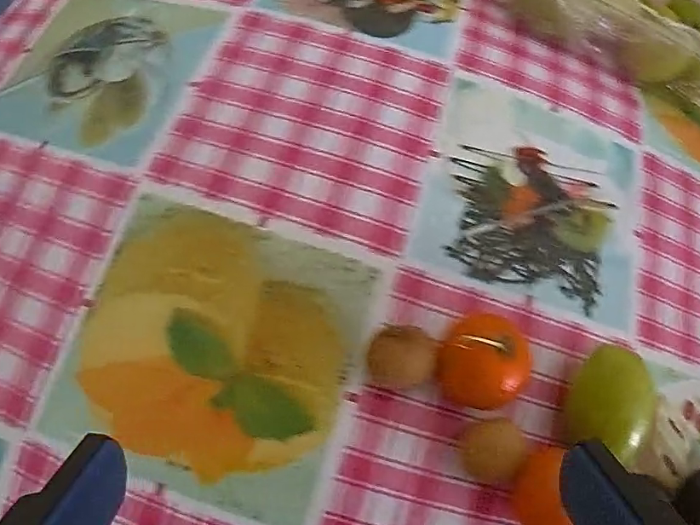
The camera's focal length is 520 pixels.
1. which is smaller irl, the small brown fruit at pixel [403, 352] or the large orange at pixel [483, 367]
small brown fruit
2. What should the robot do to move the large orange at pixel [483, 367] to where the small brown fruit at pixel [403, 352] is? Give the distances along the camera's left/right, up/down and forward/back. [cm]
left by 2.9 / up by 0.5 / forward by 0.6
